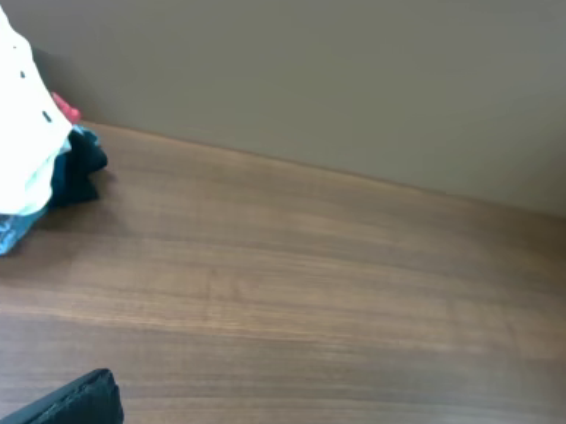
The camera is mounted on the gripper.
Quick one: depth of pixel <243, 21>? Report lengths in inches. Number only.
26.9
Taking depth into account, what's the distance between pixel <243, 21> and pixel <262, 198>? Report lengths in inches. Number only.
10.4
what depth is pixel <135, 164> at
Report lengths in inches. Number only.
29.9
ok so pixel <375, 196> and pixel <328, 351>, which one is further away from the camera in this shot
pixel <375, 196>
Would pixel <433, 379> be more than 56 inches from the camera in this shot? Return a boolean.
false
